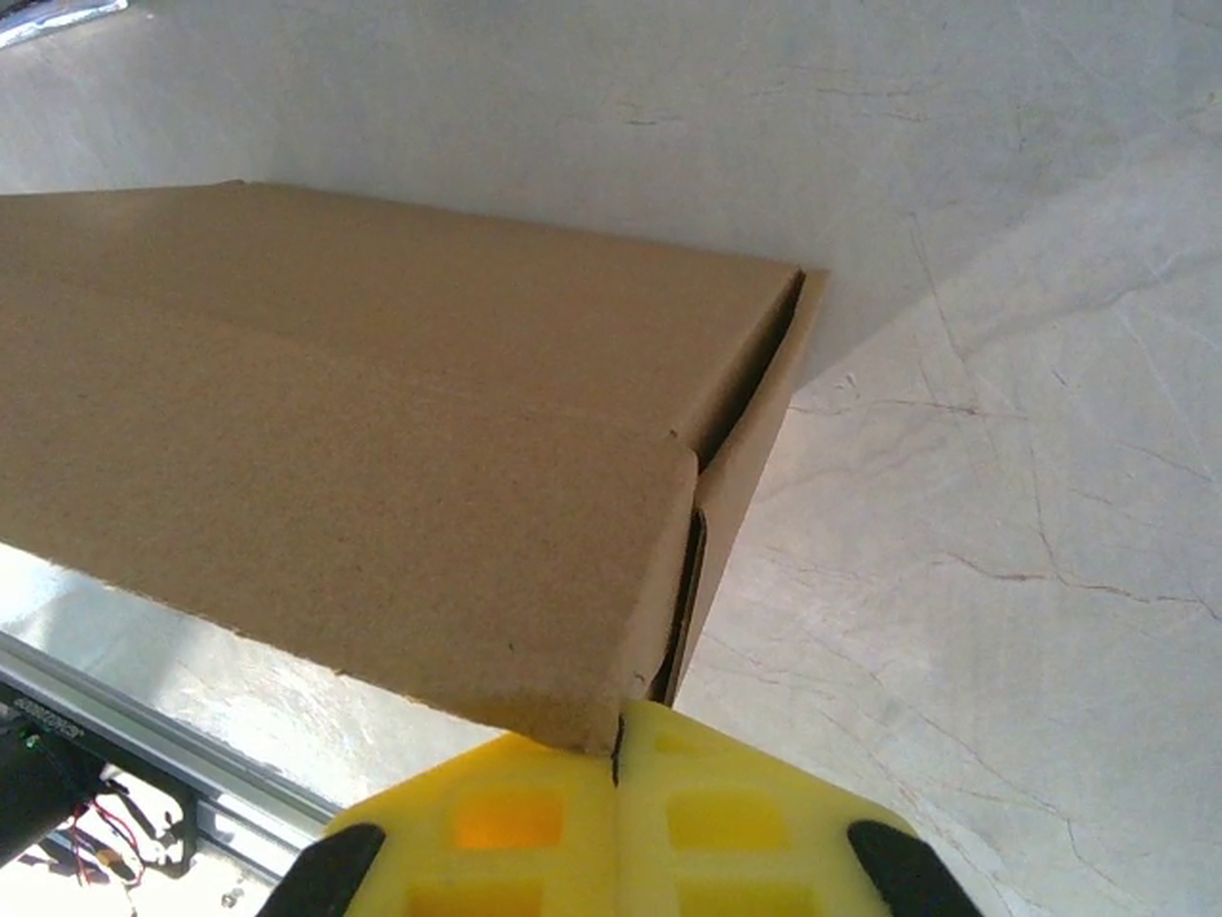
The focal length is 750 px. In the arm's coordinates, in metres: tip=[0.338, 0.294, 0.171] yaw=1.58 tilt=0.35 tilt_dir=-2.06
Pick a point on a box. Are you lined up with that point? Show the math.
Box: at (443, 453)
Spot straight below the gripper: (764, 434)
Error right in the picture: about -0.028 m
Error up in the picture: about 0.032 m (measured parallel to the ground, though from here the point appears below the landing spot)
Picture right, in the arm's axes = (cos(yaw), sin(yaw)) = (cos(1.58), sin(1.58)) = (-0.009, 1.000)
Picture up, in the arm's axes = (-sin(yaw), cos(yaw)) = (-1.000, -0.009)
Move = error right * picture right + error up * picture up = -0.028 * (-0.009, 1.000) + 0.032 * (-1.000, -0.009) = (-0.032, -0.028) m
Target = tip + move = (0.338, 0.294) + (-0.032, -0.028) = (0.306, 0.266) m
Distance to move = sqrt((-0.032)^2 + (-0.028)^2) = 0.043 m
Lined up (within 0.02 m)? 0.043 >= 0.02, so no
